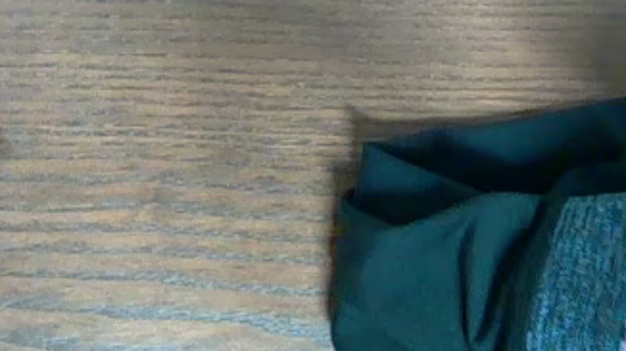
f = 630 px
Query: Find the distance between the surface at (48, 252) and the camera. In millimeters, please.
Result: Roughly 278 millimetres
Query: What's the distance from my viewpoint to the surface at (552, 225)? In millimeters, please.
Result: Roughly 240 millimetres
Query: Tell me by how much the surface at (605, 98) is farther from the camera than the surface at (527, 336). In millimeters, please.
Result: Roughly 104 millimetres
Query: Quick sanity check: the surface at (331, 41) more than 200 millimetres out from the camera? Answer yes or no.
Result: Yes
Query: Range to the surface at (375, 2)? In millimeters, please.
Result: Roughly 314 millimetres
